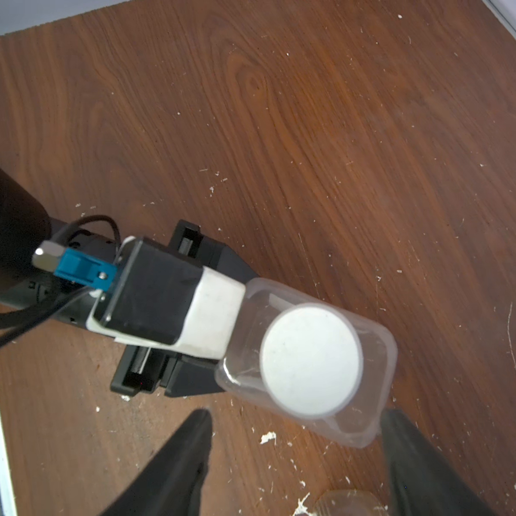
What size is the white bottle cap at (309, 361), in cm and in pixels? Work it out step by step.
Physical span ≈ 4.0 cm
Endpoints: (259, 361), (362, 361)
Span in the image = 362 − 259 = 103 px
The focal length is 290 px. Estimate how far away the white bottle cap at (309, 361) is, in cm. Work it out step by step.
Depth = focal length × physical span ÷ span in the image = 290 × 4.0 ÷ 103 = 11.3 cm
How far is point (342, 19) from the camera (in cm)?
41.0
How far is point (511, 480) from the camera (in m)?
0.258
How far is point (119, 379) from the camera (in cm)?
16.3
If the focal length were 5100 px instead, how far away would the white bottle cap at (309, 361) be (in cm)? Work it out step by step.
Depth = focal length × physical span ÷ span in the image = 5100 × 4.0 ÷ 103 = 198.1 cm
